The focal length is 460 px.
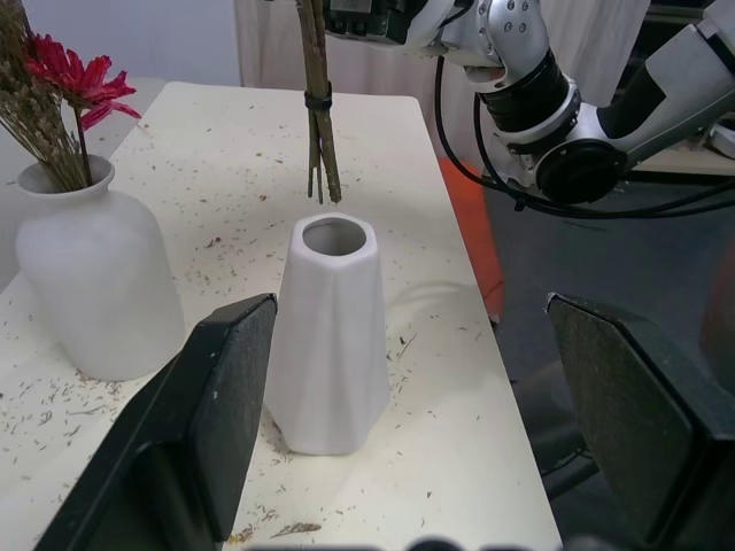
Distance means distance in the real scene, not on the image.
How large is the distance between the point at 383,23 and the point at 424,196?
0.29m

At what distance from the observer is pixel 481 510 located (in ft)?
0.84

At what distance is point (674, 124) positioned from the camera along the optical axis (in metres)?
0.32

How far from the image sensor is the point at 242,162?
0.53 meters

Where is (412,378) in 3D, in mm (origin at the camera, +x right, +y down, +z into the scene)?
(32, 72, 321)

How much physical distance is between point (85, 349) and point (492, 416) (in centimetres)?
26.3

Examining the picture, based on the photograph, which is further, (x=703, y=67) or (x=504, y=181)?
(x=504, y=181)

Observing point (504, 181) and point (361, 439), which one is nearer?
point (361, 439)

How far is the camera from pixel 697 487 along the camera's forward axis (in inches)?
2.41

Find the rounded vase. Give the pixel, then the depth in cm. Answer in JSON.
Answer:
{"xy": [98, 277], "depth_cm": 24.3}

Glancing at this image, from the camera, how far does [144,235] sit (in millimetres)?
258

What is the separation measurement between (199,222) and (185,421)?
405 millimetres

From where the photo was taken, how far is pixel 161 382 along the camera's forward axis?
0.219 feet

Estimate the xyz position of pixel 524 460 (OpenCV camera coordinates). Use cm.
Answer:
(9.8, 11.5, 28.1)

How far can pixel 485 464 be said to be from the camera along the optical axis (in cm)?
27.7

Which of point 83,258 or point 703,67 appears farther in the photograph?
point 703,67

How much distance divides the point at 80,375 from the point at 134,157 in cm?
30.6

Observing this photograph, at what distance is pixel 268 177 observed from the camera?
20.04 inches
